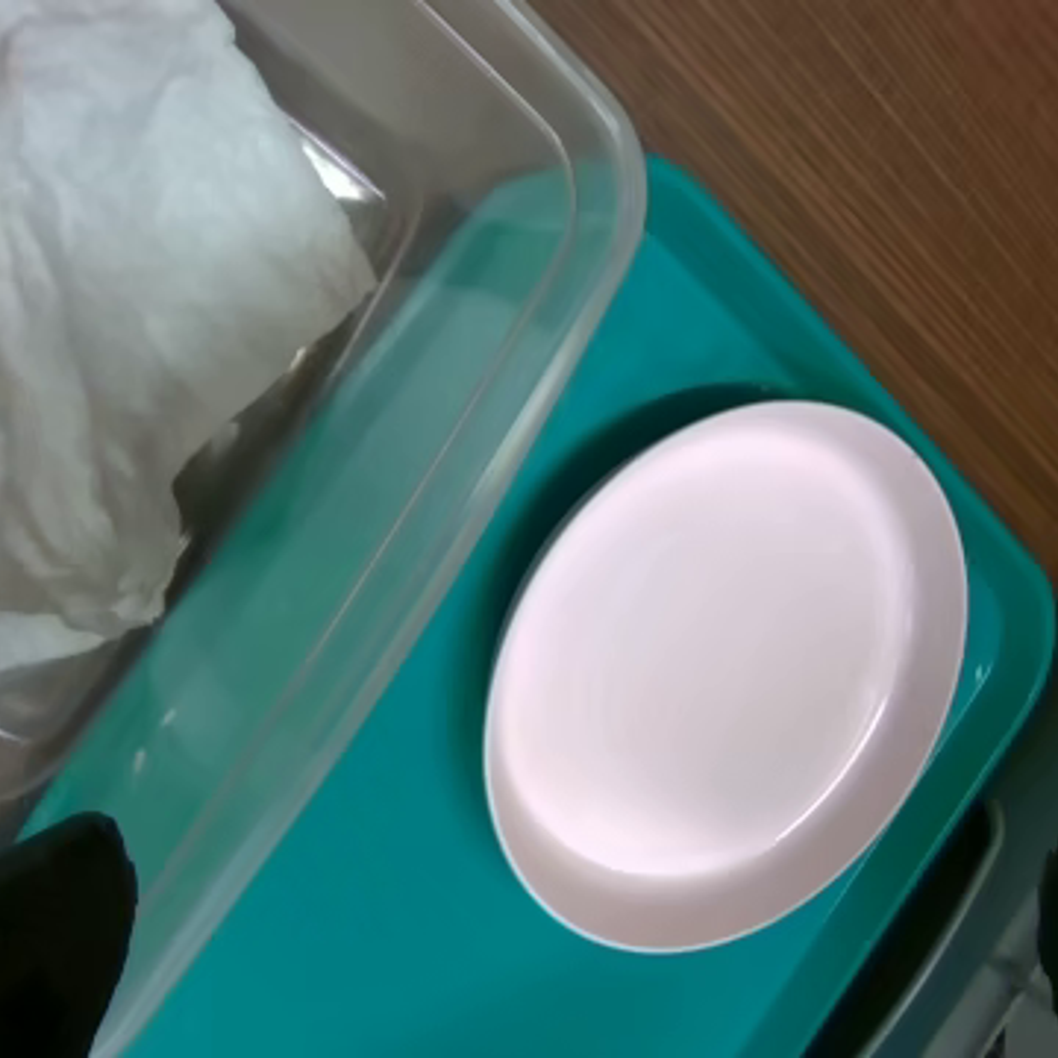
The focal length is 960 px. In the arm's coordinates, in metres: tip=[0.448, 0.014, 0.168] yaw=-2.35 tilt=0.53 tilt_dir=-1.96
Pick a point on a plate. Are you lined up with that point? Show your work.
Plate: at (727, 659)
Where the gripper would land: (387, 645)
Gap right in the picture ≈ 0.144 m
Gap up in the picture ≈ -0.067 m
Picture right, in the arm's axes = (cos(yaw), sin(yaw)) = (cos(-2.35), sin(-2.35)) = (-0.703, -0.711)
Picture up, in the arm's axes = (-sin(yaw), cos(yaw)) = (0.711, -0.703)
Move = gap right × picture right + gap up × picture up = 0.144 × (-0.703, -0.711) + (-0.067) × (0.711, -0.703) = (-0.149, -0.055) m
Target = tip + move = (0.448, 0.014) + (-0.149, -0.055) = (0.299, -0.041) m
Length of the move = √((-0.149)² + (-0.055)²) = 0.159 m
Lined up (within 0.02 m)? 0.159 ≥ 0.02, so no
